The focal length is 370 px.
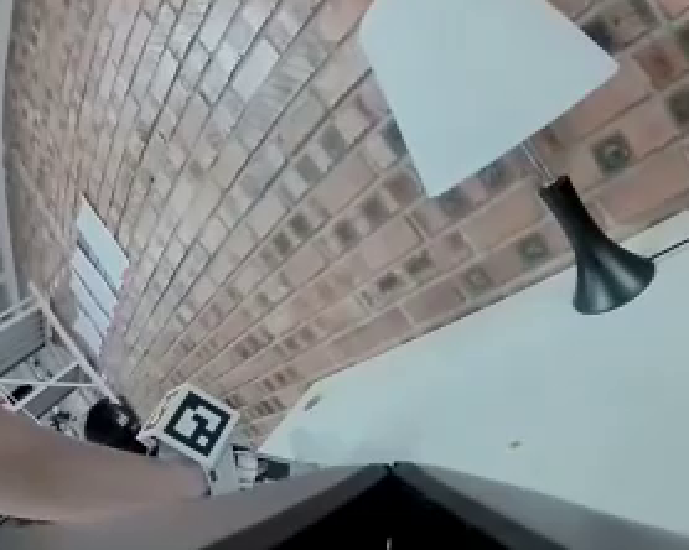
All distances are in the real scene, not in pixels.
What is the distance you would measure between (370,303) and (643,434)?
523 millimetres

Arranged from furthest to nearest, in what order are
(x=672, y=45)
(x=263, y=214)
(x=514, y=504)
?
1. (x=263, y=214)
2. (x=672, y=45)
3. (x=514, y=504)

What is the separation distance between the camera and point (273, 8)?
0.515 m

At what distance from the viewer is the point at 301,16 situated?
499 mm

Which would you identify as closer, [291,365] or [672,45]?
[672,45]

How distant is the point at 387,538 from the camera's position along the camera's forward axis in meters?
0.097

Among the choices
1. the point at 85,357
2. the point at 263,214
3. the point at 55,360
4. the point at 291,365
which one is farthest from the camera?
the point at 55,360

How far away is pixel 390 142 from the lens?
521 mm

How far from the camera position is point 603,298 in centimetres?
32.4

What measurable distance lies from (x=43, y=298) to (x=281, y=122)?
7.619 ft

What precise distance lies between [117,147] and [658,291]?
114.2 cm

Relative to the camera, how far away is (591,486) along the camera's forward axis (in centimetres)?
18.2

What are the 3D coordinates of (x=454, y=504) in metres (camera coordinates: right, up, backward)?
(0.024, -0.053, -0.076)

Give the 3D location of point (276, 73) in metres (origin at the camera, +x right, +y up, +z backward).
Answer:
(-0.115, 0.325, -0.566)

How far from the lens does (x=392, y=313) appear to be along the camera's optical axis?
0.668 meters

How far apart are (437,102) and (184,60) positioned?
59.9cm

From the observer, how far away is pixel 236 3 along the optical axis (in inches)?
21.37

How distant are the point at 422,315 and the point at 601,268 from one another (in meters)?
0.341

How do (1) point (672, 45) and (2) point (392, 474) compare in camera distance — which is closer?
(2) point (392, 474)

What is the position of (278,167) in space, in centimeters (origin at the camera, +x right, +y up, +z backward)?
(-11.8, 19.0, -65.1)

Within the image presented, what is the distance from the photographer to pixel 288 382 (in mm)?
963

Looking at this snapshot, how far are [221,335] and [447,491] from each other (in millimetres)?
1022

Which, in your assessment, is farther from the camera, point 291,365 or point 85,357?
point 85,357
